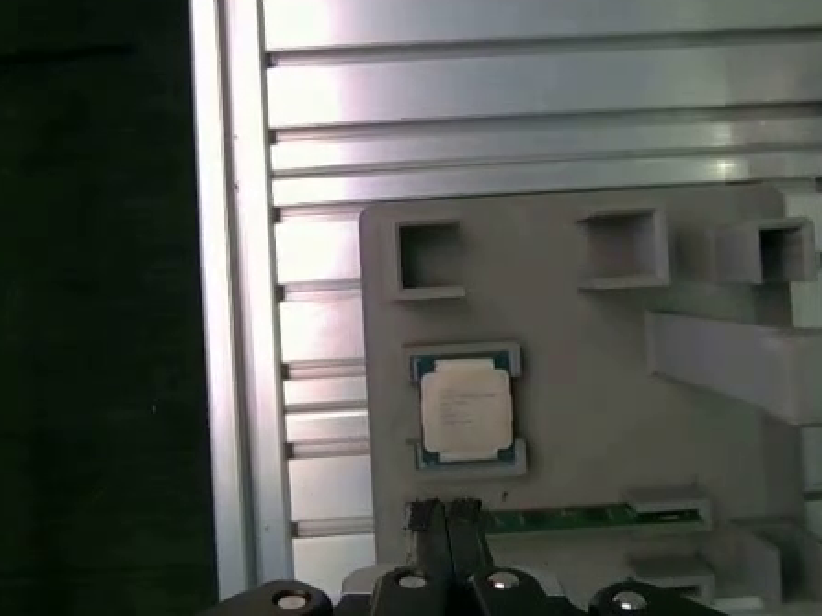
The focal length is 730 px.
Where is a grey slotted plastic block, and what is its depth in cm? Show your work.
Pixel: (778, 370)
Endpoints: (753, 405), (761, 326)
Apparent size = sqrt((761 - 753)**2 + (405 - 326)**2) = 79 px
Actual size ~ 2.7 cm
Distance from the camera = focal length * actual size / apparent size = 730 * 2.7 / 79 = 24.9 cm
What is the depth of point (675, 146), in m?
0.376
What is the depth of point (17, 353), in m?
1.189
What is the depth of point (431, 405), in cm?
34.7
